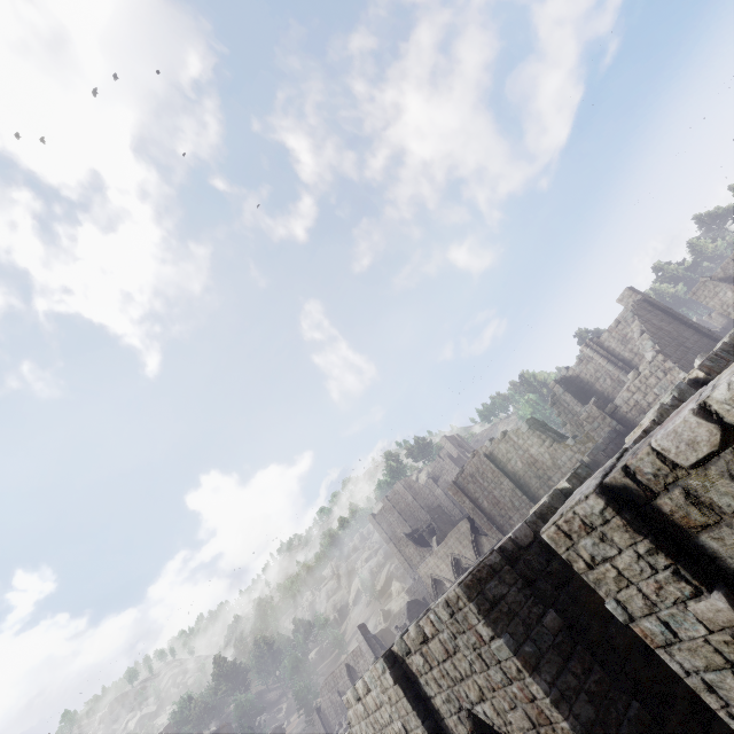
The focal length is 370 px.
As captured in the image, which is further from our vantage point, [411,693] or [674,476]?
[411,693]

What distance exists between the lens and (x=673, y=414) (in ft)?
13.9

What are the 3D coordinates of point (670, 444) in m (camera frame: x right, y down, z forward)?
(3.22, 0.82, 3.90)

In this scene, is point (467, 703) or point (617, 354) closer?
point (467, 703)

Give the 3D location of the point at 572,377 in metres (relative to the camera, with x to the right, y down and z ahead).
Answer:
(18.67, 0.99, 33.28)

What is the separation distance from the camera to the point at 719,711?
412 centimetres

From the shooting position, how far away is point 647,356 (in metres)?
20.9

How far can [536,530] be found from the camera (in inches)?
345

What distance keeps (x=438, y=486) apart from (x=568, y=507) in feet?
190

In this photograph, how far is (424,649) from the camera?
8.95m

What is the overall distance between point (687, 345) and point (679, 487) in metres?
25.6

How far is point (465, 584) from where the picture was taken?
705 centimetres

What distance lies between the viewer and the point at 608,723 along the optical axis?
5.93 meters

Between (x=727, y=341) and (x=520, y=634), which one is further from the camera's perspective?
(x=727, y=341)

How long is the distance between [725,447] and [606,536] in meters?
1.71

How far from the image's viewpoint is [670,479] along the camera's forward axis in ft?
13.3

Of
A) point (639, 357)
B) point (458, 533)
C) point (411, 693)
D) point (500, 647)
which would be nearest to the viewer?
point (500, 647)

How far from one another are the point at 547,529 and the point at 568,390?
31.9 meters

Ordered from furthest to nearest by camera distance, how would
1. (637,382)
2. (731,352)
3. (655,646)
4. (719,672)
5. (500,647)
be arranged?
(637,382)
(731,352)
(500,647)
(655,646)
(719,672)

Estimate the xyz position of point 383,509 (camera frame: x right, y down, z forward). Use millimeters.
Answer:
(2993, 25702, 66062)

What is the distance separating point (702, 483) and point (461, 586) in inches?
184

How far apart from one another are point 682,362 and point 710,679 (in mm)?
21595

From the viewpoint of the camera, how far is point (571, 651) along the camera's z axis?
6.61 meters
